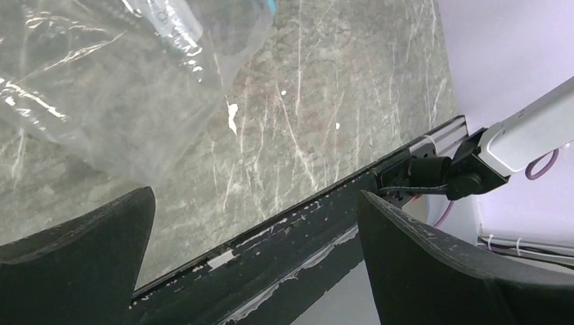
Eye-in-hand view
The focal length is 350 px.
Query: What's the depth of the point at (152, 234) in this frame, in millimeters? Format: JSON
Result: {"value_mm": 308}
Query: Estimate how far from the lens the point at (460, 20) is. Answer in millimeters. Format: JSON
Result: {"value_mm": 746}
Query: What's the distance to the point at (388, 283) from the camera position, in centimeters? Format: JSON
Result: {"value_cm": 11.1}
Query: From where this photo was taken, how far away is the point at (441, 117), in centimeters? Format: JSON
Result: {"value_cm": 73.4}
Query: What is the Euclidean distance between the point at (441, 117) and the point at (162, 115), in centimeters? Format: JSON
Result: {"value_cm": 60.0}
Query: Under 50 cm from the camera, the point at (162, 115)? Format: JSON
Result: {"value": true}
